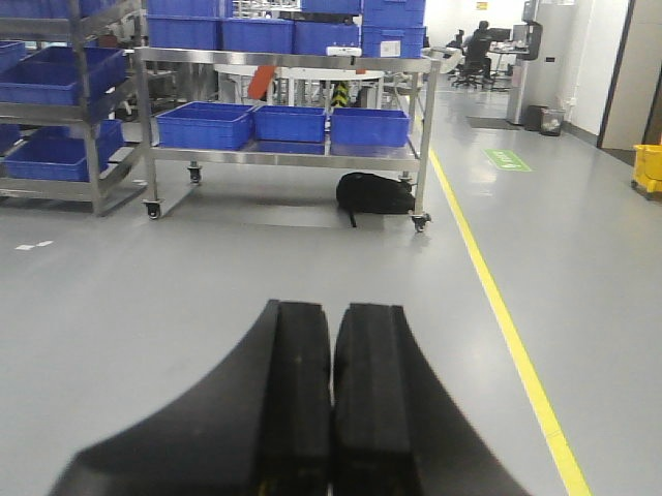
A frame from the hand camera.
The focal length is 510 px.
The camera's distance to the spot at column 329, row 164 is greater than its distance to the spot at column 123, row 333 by eighty-five centimetres.
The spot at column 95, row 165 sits two hundred sixty-three centimetres from the camera.
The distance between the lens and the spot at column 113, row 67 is two hundred eighty-seven centimetres.
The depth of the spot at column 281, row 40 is two hundred forty-four centimetres.
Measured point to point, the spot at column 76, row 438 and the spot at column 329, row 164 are one hundred sixty-eight centimetres apart.
